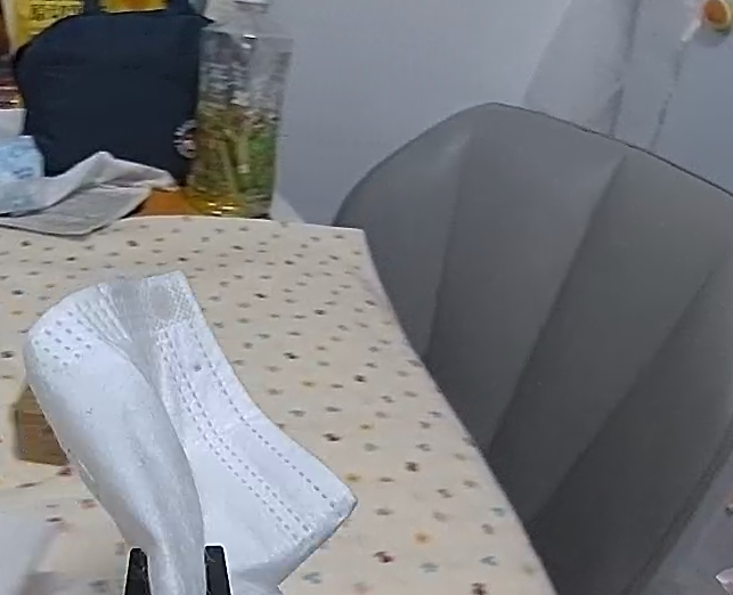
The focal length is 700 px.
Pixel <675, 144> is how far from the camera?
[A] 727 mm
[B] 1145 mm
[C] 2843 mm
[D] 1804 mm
B
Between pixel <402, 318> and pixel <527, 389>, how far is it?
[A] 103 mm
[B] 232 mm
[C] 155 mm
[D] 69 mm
C
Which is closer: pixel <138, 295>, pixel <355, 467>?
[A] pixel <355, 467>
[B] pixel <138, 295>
B
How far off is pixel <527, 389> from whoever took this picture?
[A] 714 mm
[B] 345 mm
A
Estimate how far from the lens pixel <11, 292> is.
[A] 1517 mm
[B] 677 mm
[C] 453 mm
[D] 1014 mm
C
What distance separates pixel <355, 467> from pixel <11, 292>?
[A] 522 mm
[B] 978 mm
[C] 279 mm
C
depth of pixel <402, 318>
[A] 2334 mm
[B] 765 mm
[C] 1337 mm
B
